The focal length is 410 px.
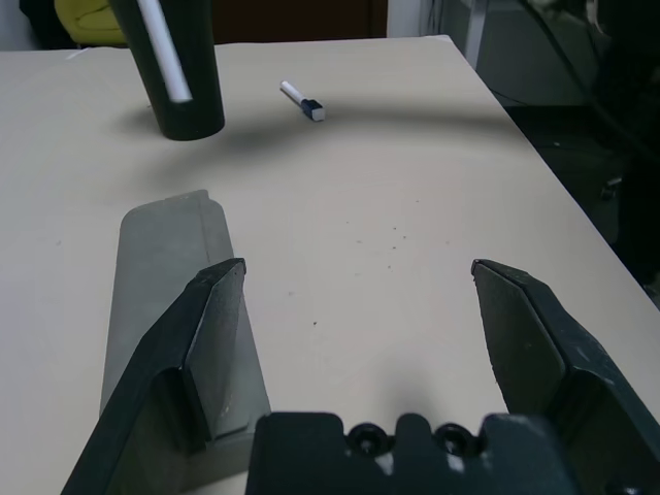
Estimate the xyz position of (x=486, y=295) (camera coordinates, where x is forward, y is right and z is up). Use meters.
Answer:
(0.115, 0.045, -0.013)

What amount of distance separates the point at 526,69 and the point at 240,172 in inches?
89.39

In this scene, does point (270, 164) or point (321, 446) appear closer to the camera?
point (321, 446)

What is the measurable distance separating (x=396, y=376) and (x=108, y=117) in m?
0.409

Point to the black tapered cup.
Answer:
(190, 99)

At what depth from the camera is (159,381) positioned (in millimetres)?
77

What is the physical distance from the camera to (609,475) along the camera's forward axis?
69 millimetres

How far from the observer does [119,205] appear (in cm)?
28.8

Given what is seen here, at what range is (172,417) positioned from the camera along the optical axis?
81 mm

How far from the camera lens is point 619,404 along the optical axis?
0.226ft

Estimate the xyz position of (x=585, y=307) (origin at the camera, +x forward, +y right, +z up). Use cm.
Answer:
(19.6, 12.5, -2.9)

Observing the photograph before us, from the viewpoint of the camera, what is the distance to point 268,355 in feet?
0.607

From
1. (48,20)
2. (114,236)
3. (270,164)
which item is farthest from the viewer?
(48,20)

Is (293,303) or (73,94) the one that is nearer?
(293,303)

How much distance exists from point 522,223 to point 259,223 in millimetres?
166

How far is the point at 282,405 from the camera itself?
6.52 inches

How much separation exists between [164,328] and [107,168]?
297 millimetres

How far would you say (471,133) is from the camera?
354 mm
